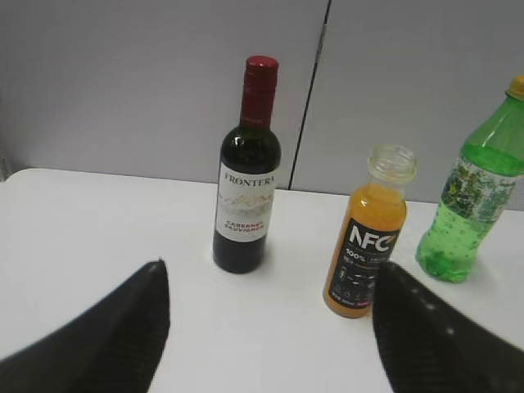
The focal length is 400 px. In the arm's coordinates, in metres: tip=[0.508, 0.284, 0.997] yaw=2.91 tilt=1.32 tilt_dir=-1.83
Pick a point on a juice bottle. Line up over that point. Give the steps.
Juice bottle: pixel (375, 213)
Going straight down, the gripper lands: below the picture
Gap right in the picture ≈ 0.108 m
Gap up in the picture ≈ 0.195 m
Picture right, in the arm's axes = (cos(yaw), sin(yaw)) = (cos(2.91), sin(2.91)) = (-0.973, 0.230)
Picture up, in the arm's axes = (-sin(yaw), cos(yaw)) = (-0.230, -0.973)
Move = gap right * picture right + gap up * picture up = 0.108 * (-0.973, 0.230) + 0.195 * (-0.230, -0.973) = (-0.150, -0.165) m
Target = tip + move = (0.508, 0.284) + (-0.150, -0.165) = (0.358, 0.119) m
Distance to move = sqrt((-0.150)^2 + (-0.165)^2) = 0.223 m
Lined up before the move (within 0.02 m)? 0.223 >= 0.02, so no
